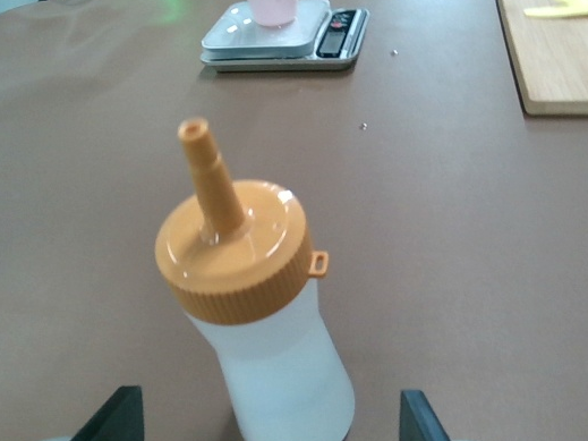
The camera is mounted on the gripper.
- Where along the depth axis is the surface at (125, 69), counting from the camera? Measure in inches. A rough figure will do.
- 25 inches
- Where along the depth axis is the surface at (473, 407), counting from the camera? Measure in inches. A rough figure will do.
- 10 inches
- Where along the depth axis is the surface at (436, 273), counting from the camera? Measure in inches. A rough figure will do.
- 12 inches
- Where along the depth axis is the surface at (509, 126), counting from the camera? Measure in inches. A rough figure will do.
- 17 inches
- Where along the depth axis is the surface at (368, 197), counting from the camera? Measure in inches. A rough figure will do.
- 15 inches
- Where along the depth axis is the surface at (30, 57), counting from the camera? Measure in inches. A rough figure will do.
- 28 inches
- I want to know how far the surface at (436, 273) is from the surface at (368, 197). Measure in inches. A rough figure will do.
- 4 inches
